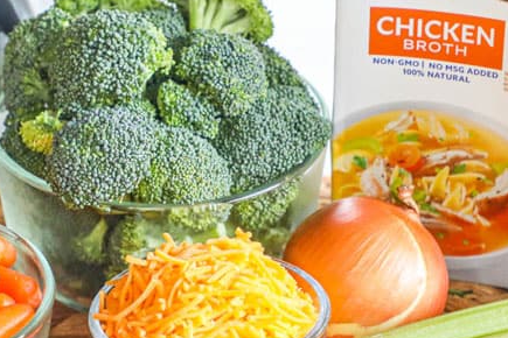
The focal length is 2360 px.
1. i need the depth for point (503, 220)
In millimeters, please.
1155 millimeters
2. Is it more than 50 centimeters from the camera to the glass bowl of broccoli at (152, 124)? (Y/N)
Y
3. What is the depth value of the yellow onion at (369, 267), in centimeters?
110.6 centimeters
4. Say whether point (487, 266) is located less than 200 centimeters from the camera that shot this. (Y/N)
Y
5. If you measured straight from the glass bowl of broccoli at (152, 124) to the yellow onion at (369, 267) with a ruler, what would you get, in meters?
0.124 meters
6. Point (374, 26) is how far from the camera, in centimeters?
112.6 centimeters
